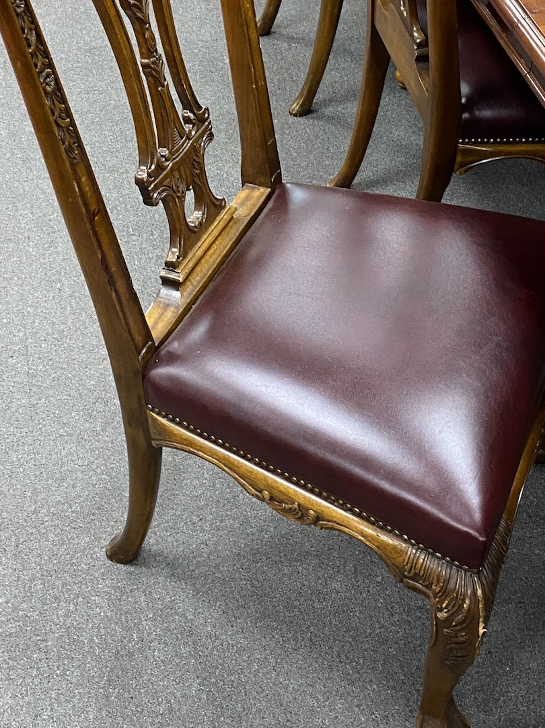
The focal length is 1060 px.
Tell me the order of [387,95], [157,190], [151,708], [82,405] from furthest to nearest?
[387,95]
[82,405]
[151,708]
[157,190]

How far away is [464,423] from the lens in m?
1.09

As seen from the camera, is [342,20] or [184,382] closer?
[184,382]

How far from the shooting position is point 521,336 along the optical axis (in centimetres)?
117

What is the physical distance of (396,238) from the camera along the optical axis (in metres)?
1.26

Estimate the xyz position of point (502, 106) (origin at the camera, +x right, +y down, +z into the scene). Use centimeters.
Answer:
(34, -38, 155)

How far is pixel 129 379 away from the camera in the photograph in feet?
3.96

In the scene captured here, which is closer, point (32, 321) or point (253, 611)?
point (253, 611)

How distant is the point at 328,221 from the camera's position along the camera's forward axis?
1.30 meters

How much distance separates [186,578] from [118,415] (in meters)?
0.30

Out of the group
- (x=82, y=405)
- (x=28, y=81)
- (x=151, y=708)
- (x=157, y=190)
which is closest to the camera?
(x=28, y=81)

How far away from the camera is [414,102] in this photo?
1.69 m

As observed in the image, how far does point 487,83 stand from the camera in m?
1.55

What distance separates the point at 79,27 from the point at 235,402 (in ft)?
5.23

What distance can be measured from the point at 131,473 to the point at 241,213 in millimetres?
352

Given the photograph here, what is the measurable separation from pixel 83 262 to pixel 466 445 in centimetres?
43

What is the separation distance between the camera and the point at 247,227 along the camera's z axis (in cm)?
131

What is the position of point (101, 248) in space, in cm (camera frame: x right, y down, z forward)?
(-17, -12, 108)

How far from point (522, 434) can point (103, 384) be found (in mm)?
802

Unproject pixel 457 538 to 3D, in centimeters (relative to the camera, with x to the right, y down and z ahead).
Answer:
(18, 17, 105)

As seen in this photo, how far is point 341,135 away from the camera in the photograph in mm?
2202

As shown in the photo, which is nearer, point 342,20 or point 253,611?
point 253,611

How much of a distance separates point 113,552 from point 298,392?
1.61ft
